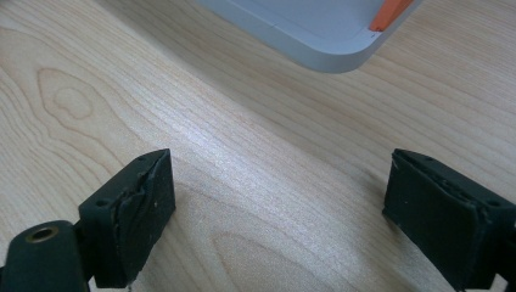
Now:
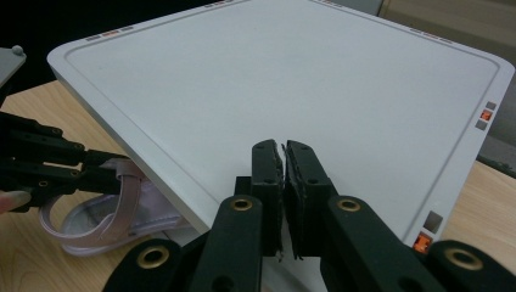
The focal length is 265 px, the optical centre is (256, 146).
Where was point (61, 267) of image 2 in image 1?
out of view
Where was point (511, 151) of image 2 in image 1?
out of view
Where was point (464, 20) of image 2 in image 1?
out of view
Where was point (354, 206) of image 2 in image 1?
on the gripper
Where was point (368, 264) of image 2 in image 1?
on the gripper
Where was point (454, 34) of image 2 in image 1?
out of view
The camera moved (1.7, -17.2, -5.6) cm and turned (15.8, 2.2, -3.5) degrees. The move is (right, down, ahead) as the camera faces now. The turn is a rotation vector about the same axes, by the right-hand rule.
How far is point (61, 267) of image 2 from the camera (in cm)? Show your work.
Same point in image 1: out of view, so can't triangulate
Depth by eye ≈ 24.1 cm
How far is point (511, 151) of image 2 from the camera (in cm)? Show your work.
Same point in image 1: out of view, so can't triangulate
Depth by eye ≈ 143.1 cm
